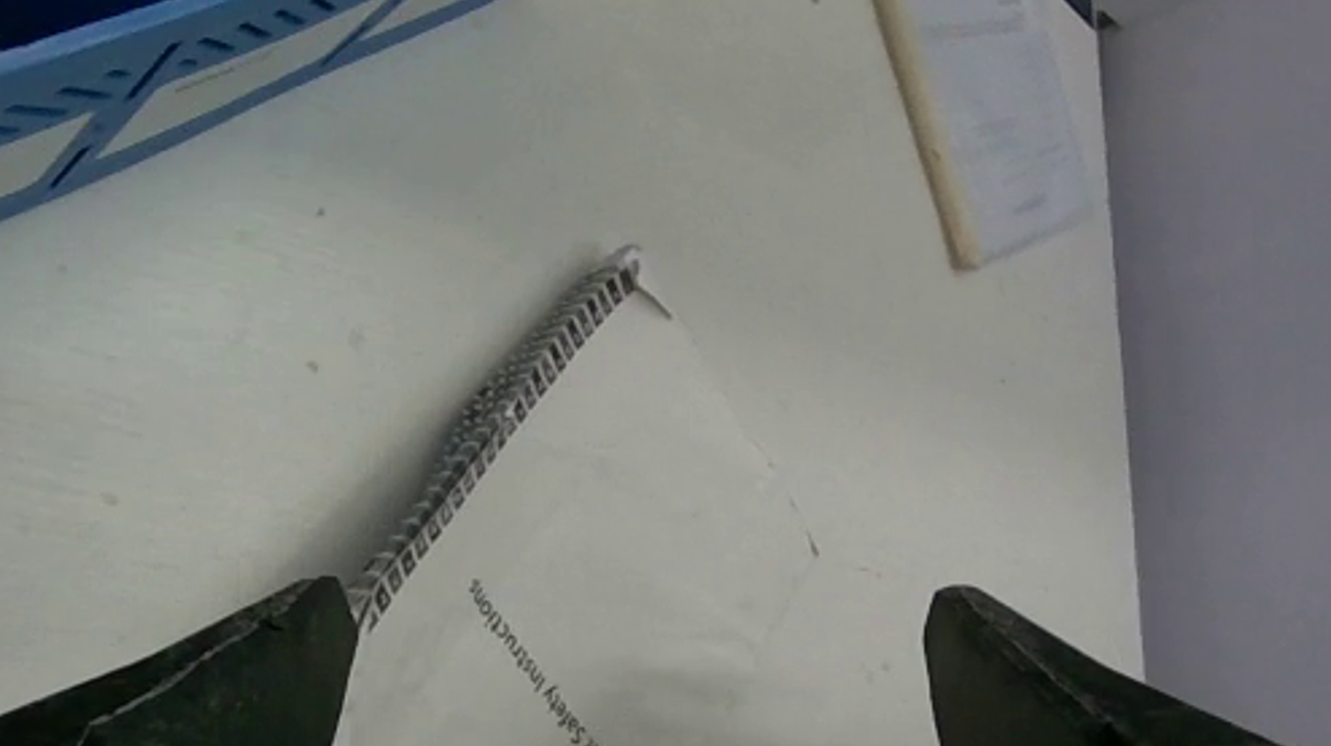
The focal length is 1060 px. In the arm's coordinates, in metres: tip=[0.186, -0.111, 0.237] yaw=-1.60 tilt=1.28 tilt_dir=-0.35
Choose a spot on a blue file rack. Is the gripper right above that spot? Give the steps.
Blue file rack: pixel (60, 1)
Going straight down, the gripper lands at: (97, 678)
Error right in the image ≈ -0.055 m
Error up in the image ≈ 0.143 m
Image right, in the arm's axes = (cos(yaw), sin(yaw)) = (cos(-1.60), sin(-1.60)) = (-0.029, -1.000)
Image up, in the arm's axes = (-sin(yaw), cos(yaw)) = (1.000, -0.029)
Move = error right · image right + error up · image up = -0.055 · (-0.029, -1.000) + 0.143 · (1.000, -0.029) = (0.145, 0.051) m
Goal = tip + move = (0.186, -0.111) + (0.145, 0.051) = (0.331, -0.060) m
Distance to move = √(0.145² + 0.051²) = 0.154 m
Lined up (within 0.02 m)? 0.154 ≥ 0.02, so no
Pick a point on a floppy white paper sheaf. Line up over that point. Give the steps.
Floppy white paper sheaf: pixel (564, 655)
Going straight down, the gripper lands at: (97, 678)
Error right in the image ≈ 0.166 m
Error up in the image ≈ 0.018 m
Image right, in the arm's axes = (cos(yaw), sin(yaw)) = (cos(-1.60), sin(-1.60)) = (-0.029, -1.000)
Image up, in the arm's axes = (-sin(yaw), cos(yaw)) = (1.000, -0.029)
Move = error right · image right + error up · image up = 0.166 · (-0.029, -1.000) + 0.018 · (1.000, -0.029) = (0.013, -0.167) m
Goal = tip + move = (0.186, -0.111) + (0.013, -0.167) = (0.199, -0.278) m
Distance to move = √(0.013² + (-0.167)²) = 0.168 m
Already lined up (within 0.02 m)? 0.168 ≥ 0.02, so no
